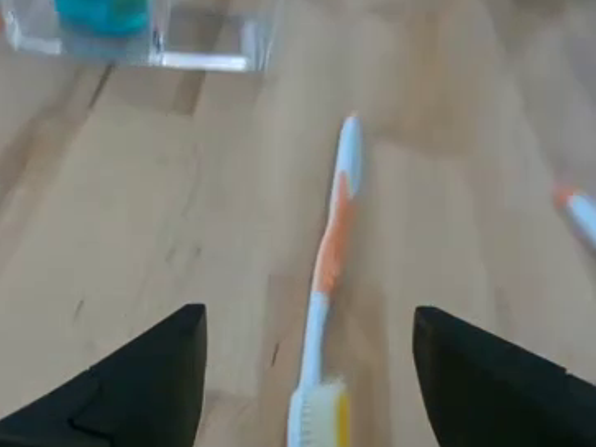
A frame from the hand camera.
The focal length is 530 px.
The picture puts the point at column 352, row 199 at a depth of 23 cm.
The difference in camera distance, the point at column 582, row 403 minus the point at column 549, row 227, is -18 cm.
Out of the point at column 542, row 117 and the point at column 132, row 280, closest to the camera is the point at column 132, row 280.
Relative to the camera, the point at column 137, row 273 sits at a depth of 18 cm.
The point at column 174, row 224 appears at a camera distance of 20 cm.
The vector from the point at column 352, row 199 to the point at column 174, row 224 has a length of 7 cm.
